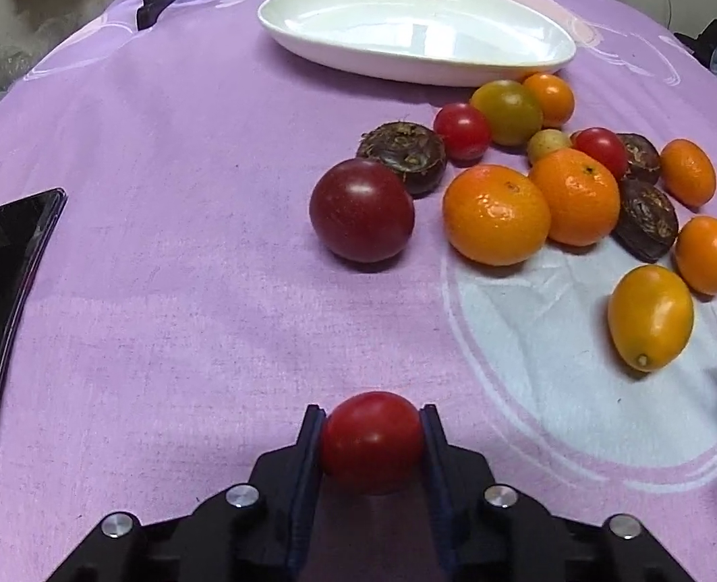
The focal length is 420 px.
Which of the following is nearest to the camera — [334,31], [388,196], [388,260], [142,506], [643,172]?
[142,506]

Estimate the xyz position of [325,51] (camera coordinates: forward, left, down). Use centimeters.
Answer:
(22.0, 2.1, -14.5)

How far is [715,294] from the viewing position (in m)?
0.150

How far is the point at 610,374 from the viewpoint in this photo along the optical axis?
13.5 cm

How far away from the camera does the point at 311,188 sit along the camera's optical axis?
0.187 m

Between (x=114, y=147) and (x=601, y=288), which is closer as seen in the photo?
(x=601, y=288)

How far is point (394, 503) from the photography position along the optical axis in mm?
111

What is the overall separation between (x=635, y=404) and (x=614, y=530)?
3.61 inches

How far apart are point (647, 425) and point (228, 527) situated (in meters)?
0.145

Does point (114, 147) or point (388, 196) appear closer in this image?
point (388, 196)

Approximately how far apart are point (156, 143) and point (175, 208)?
65 millimetres

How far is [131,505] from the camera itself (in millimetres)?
106

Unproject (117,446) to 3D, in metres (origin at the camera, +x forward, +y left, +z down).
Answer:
(0.117, 0.083, 0.052)

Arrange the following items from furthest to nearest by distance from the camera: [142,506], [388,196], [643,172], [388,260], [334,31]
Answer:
[334,31]
[643,172]
[388,260]
[388,196]
[142,506]

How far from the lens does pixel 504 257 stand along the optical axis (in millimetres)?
149

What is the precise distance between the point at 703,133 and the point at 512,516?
0.392 meters

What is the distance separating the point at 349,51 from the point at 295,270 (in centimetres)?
14.0

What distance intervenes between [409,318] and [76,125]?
0.267m

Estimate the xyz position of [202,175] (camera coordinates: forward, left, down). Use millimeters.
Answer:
(193, 78, -59)

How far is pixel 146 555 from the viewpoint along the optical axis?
2.32 inches

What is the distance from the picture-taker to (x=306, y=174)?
193 mm

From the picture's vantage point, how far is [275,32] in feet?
0.759

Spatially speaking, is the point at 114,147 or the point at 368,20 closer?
the point at 114,147
